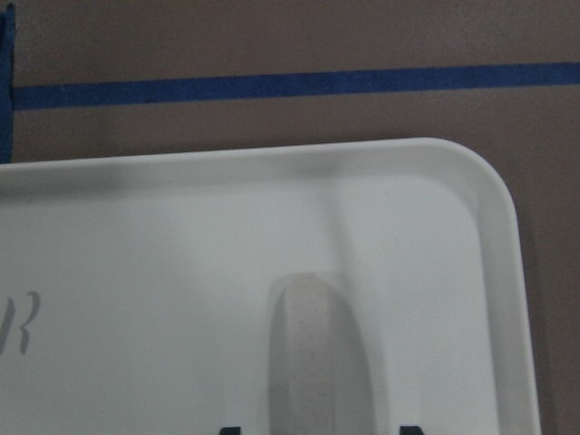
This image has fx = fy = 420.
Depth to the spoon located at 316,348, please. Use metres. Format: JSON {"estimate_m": 0.164}
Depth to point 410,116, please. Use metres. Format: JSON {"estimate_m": 0.176}
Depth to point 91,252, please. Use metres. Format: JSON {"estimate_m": 0.167}
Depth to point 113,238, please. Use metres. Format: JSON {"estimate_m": 0.167}
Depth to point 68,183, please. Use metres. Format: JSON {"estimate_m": 0.163}
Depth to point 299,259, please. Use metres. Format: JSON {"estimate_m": 0.168}
